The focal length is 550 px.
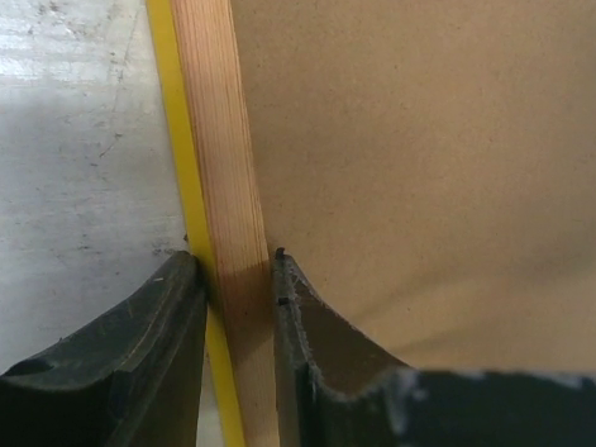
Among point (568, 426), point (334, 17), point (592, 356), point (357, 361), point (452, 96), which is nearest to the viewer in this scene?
point (568, 426)

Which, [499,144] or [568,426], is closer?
[568,426]

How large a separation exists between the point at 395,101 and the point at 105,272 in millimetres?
99

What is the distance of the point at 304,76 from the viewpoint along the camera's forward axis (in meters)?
0.15

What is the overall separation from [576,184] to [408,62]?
91 millimetres

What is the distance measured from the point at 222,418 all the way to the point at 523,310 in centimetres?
11.7

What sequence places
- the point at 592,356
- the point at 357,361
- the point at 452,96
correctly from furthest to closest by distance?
the point at 592,356, the point at 452,96, the point at 357,361

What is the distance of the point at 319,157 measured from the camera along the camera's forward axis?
0.523 ft

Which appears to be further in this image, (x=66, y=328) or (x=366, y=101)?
(x=366, y=101)

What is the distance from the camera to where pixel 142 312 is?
9.7 centimetres

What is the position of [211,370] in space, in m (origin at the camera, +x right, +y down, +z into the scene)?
(-0.026, 0.043, 0.161)

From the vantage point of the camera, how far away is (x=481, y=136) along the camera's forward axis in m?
0.19

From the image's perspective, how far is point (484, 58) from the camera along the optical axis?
18.3 centimetres

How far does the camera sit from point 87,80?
0.431ft

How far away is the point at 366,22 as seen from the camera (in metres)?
0.16

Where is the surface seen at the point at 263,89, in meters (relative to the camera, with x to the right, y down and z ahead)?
(-0.009, -0.037, 0.148)

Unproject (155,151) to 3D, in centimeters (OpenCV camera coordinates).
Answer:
(-3.8, -1.9, 14.2)

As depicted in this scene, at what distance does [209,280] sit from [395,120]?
0.244ft

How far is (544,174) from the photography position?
8.04 inches

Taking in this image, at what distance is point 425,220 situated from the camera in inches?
7.14
